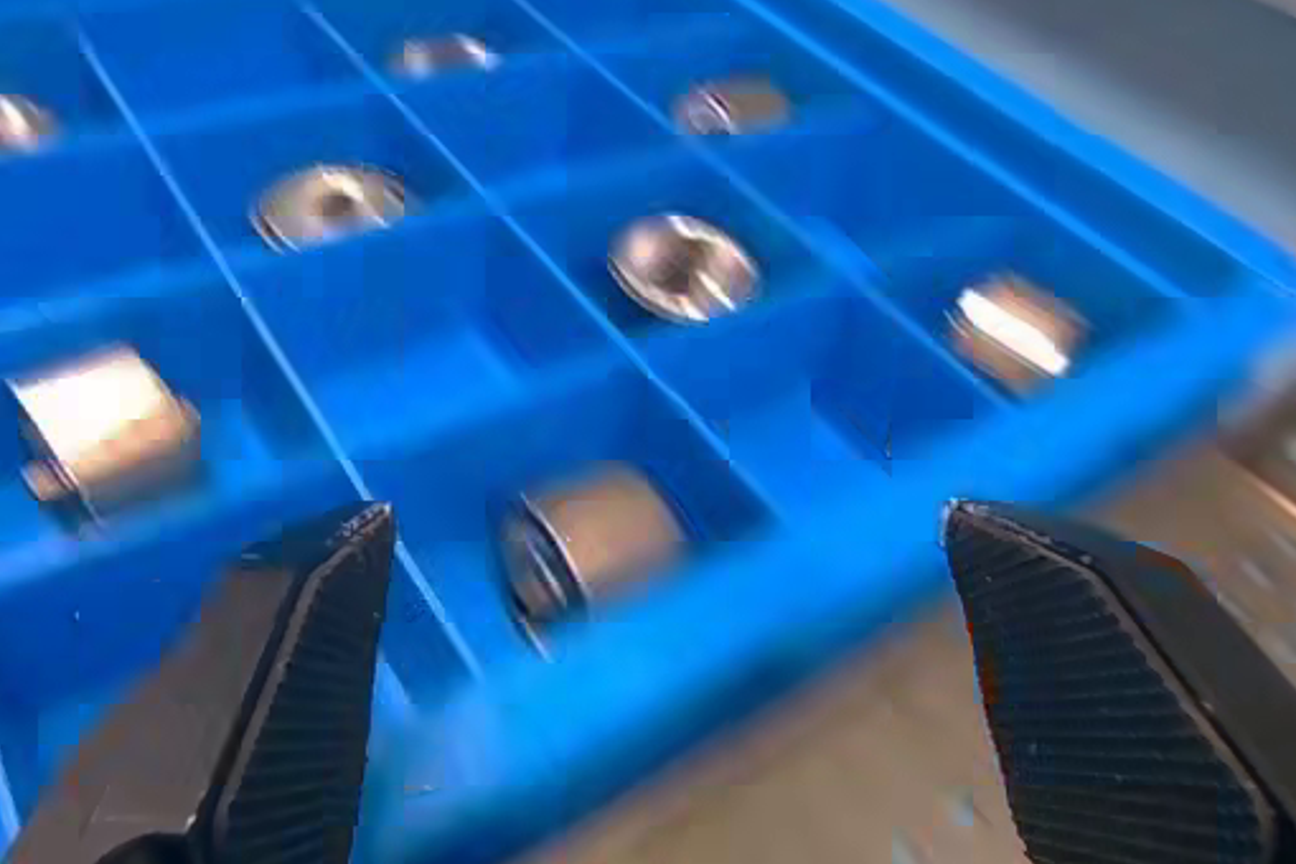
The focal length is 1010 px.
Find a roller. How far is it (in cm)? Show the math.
Position in the image: (593, 532)
Opposite edges: (502, 582), (663, 495)
Size in pixels = √((663 - 502)² + (582 - 495)²) = 183 px
Physical size ≈ 3.3 cm
Depth = focal length × physical size / size in pixels = 1010 × 3.3 / 183 = 18.2 cm
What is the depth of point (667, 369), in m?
0.194
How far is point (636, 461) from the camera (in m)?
0.193
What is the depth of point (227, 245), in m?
0.231
